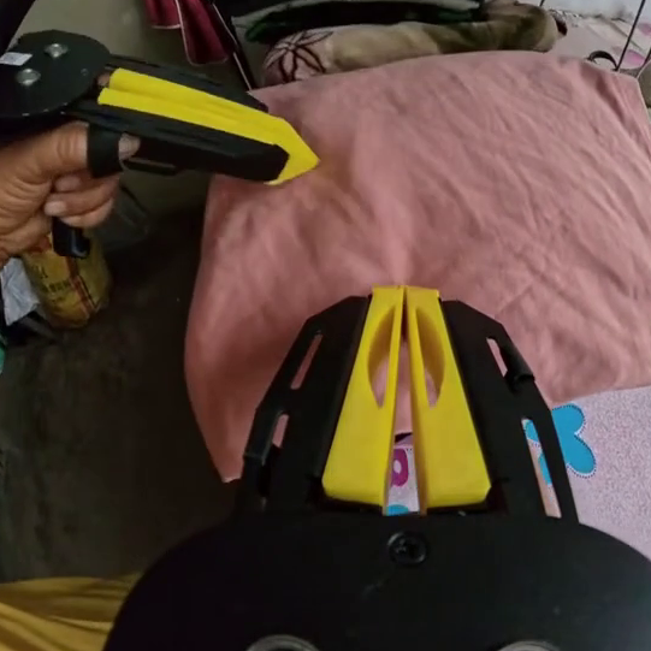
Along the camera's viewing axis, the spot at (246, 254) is 22.7 cm out.
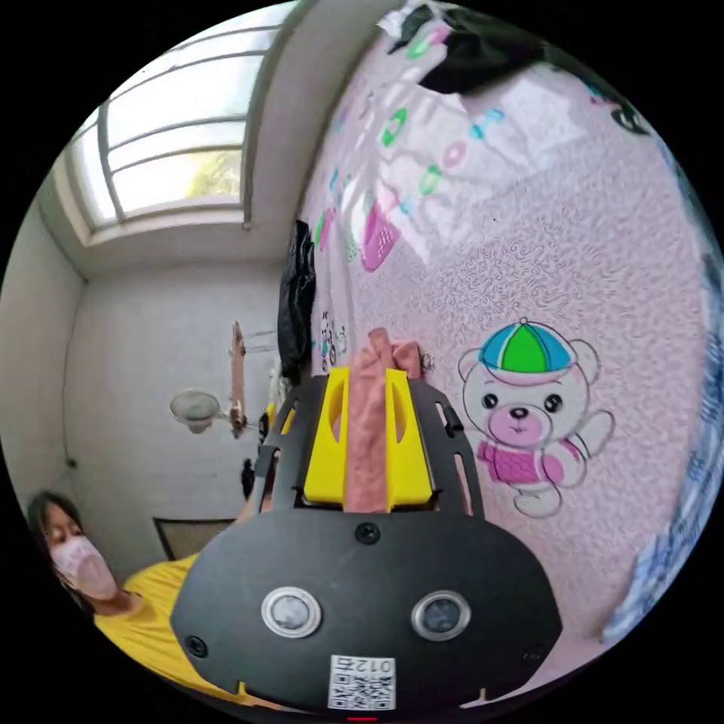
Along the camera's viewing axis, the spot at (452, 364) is 22.5 cm out.
